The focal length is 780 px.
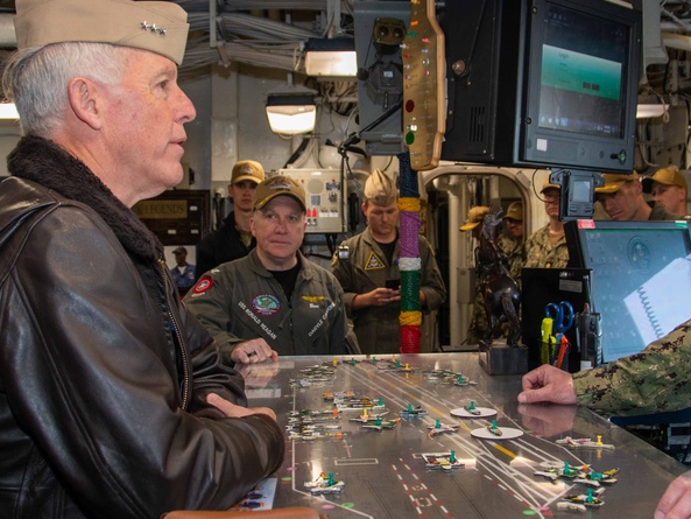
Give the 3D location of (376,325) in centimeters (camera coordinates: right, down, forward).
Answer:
(21, 43, 508)

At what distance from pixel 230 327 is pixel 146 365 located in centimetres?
223

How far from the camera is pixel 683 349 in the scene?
1.98 metres

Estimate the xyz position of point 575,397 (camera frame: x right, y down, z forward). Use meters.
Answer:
(0.60, 0.36, 2.00)

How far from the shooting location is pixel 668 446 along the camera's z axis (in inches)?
113

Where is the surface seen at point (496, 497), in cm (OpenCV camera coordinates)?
(26, 41, 133)

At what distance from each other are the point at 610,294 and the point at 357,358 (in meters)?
0.96

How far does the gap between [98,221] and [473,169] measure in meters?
6.55

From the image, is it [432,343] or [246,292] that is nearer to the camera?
[246,292]

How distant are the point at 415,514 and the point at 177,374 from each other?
0.52 meters

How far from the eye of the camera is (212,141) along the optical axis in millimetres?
8308

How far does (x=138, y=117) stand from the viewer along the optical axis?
4.91 ft

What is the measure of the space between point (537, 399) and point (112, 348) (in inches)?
47.7

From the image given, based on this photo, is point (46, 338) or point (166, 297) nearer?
point (46, 338)

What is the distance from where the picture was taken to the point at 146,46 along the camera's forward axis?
1510 millimetres

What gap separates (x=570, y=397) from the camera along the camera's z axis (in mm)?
1991

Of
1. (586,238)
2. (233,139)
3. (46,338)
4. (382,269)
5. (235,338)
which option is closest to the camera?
(46,338)

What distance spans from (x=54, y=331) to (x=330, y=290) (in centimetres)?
253

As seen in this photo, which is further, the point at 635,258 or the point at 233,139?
the point at 233,139

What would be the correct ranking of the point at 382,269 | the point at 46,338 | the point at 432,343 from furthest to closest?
the point at 432,343, the point at 382,269, the point at 46,338

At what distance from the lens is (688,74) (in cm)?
729

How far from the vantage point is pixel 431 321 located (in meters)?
6.30

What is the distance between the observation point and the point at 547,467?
1466mm
